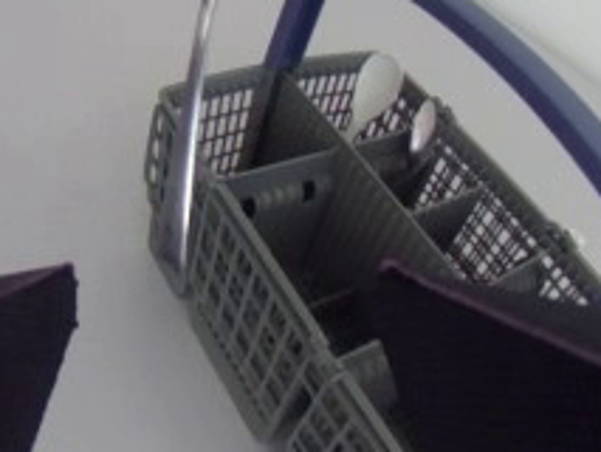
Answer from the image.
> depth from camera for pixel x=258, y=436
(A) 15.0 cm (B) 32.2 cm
B
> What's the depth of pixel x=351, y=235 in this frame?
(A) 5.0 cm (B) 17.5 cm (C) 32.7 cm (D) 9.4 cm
C
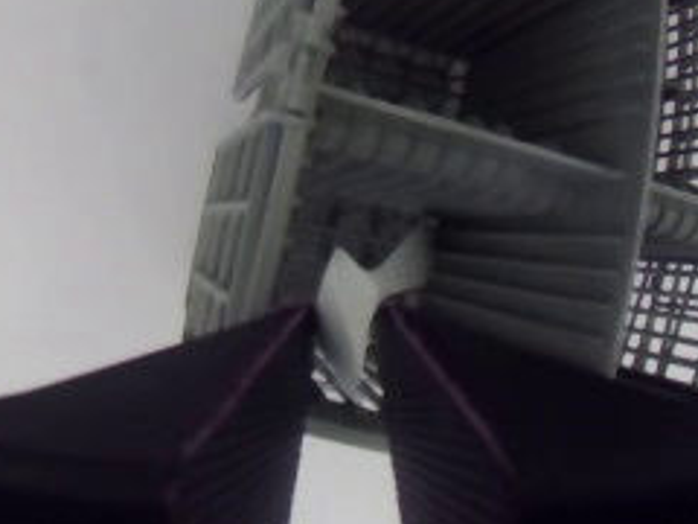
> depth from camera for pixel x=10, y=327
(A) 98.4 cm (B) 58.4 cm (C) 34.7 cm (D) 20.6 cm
D
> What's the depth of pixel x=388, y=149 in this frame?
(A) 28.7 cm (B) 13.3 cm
B
